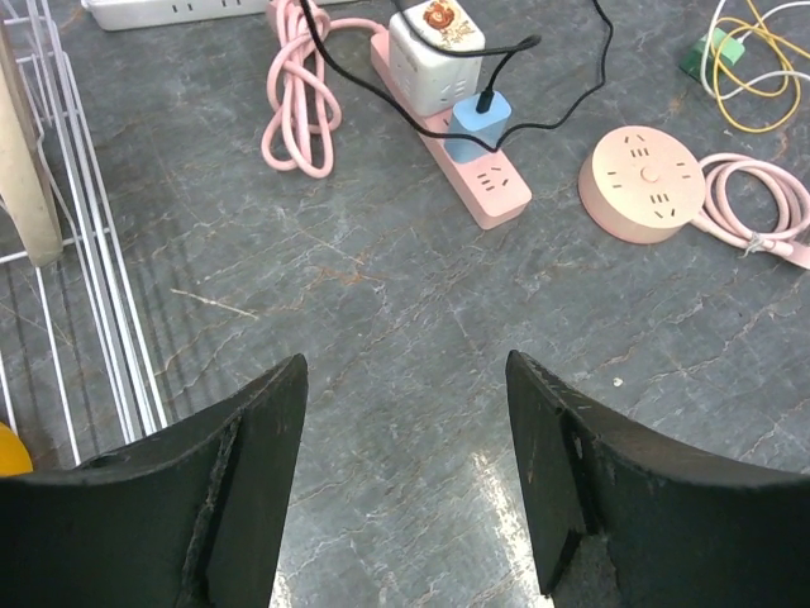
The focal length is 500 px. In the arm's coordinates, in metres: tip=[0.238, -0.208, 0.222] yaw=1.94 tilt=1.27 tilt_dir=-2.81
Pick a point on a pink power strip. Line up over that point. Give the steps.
Pink power strip: pixel (490, 186)
Where the gripper would land: (374, 448)
Offset right in the picture ≈ 0.083 m
Offset up in the picture ≈ 0.196 m
Picture right, in the arm's axes = (cos(yaw), sin(yaw)) = (cos(1.94), sin(1.94)) = (-0.361, 0.933)
Picture up, in the arm's axes = (-sin(yaw), cos(yaw)) = (-0.933, -0.361)
Move = offset right × picture right + offset up × picture up = 0.083 × (-0.361, 0.933) + 0.196 × (-0.933, -0.361) = (-0.213, 0.007) m
Target = tip + move = (0.238, -0.208) + (-0.213, 0.007) = (0.025, -0.201) m
Distance to move = √((-0.213)² + 0.007²) = 0.213 m
Lined up before moving (within 0.02 m)? 0.213 ≥ 0.02, so no
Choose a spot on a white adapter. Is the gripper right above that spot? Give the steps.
White adapter: pixel (434, 81)
Where the gripper would land: (374, 448)
Offset right in the picture ≈ 0.033 m
Offset up in the picture ≈ 0.253 m
Picture right, in the arm's axes = (cos(yaw), sin(yaw)) = (cos(1.94), sin(1.94)) = (-0.361, 0.933)
Picture up, in the arm's axes = (-sin(yaw), cos(yaw)) = (-0.933, -0.361)
Move = offset right × picture right + offset up × picture up = 0.033 × (-0.361, 0.933) + 0.253 × (-0.933, -0.361) = (-0.248, -0.061) m
Target = tip + move = (0.238, -0.208) + (-0.248, -0.061) = (-0.010, -0.269) m
Distance to move = √((-0.248)² + (-0.061)²) = 0.255 m
Lined up (within 0.02 m)? 0.255 ≥ 0.02, so no
